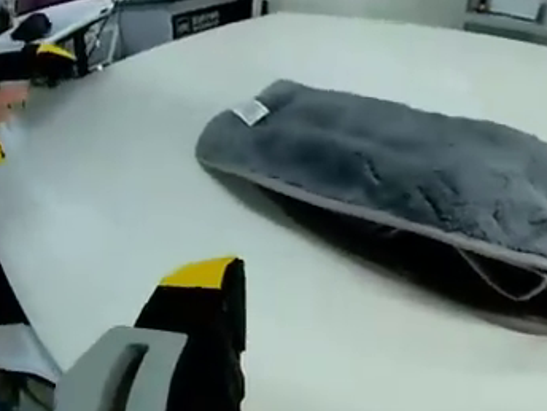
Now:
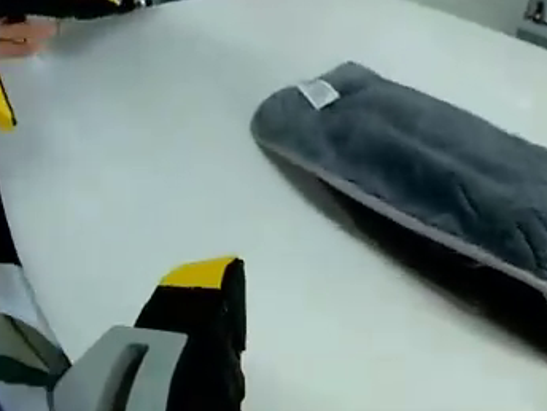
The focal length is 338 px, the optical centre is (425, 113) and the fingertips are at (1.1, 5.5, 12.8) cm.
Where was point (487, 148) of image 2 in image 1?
[405, 129]
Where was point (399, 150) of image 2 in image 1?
[319, 144]
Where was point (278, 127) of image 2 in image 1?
[215, 146]
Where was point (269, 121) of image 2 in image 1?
[208, 143]
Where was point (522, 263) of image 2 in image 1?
[425, 219]
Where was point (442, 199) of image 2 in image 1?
[352, 178]
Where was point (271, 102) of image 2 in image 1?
[209, 127]
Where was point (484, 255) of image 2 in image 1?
[391, 218]
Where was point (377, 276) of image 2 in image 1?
[309, 262]
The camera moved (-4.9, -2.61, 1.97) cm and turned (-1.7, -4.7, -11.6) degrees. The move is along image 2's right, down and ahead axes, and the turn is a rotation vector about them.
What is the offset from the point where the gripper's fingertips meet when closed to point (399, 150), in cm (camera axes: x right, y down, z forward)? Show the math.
Match in image 1: (319, 144)
Lens distortion: too large to triangulate
Depth by eye ≈ 25.6 cm
Right of the camera = (x - centre x) · depth / focal length = (399 - 425) · 25.6 / 338 = -2.0 cm
Down from the camera = (y - centre y) · depth / focal length = (150 - 113) · 25.6 / 338 = 2.8 cm
Offset = (right, down, depth) - fingertips = (-2.0, 2.8, 25.6) - (1.1, 5.5, 12.8) = (-3.1, -2.7, 12.8) cm
Between the fingers? no
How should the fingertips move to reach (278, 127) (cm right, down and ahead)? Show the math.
Match in image 1: (215, 146)
Lens distortion: too large to triangulate
Depth by eye ≈ 26.4 cm
Right of the camera ≈ -12.4 cm
Down from the camera ≈ 1.2 cm
Offset = (right, down, depth) - fingertips = (-12.4, 1.2, 26.4) - (1.1, 5.5, 12.8) = (-13.5, -4.3, 13.6) cm
Between the fingers? no
